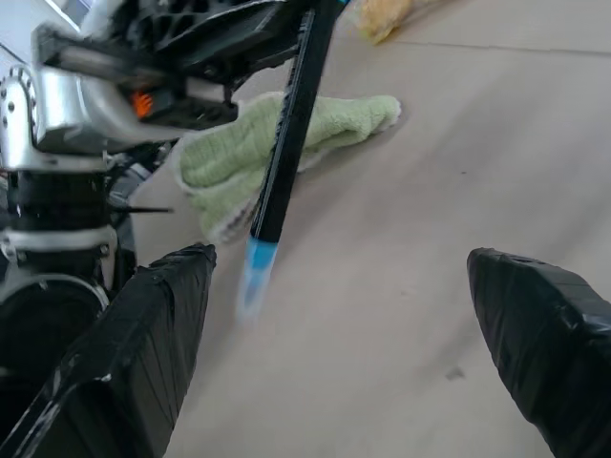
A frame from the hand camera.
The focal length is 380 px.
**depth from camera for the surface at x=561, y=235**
Approximately 17.6 cm.

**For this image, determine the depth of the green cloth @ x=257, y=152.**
Approximately 31.7 cm.

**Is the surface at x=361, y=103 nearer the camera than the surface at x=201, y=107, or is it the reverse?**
The surface at x=201, y=107.

